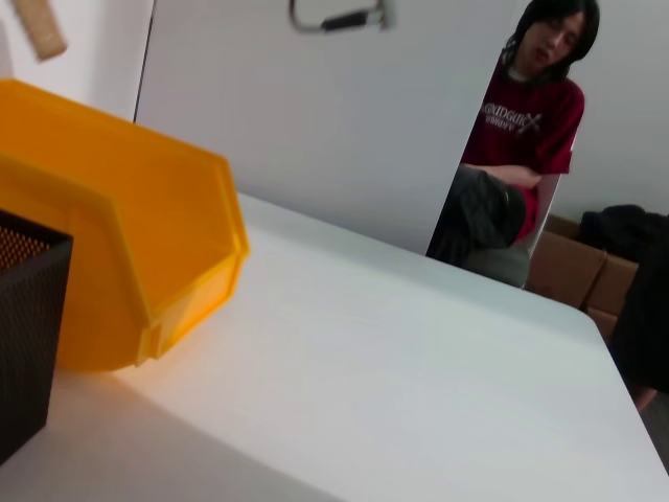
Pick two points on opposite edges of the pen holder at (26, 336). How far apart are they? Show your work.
Actual size: about 11.0 cm
Edges: (36, 224), (36, 433)
Size in pixels = 433 - 224 = 209 px
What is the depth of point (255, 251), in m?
0.635
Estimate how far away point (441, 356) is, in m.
0.541
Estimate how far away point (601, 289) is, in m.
2.536
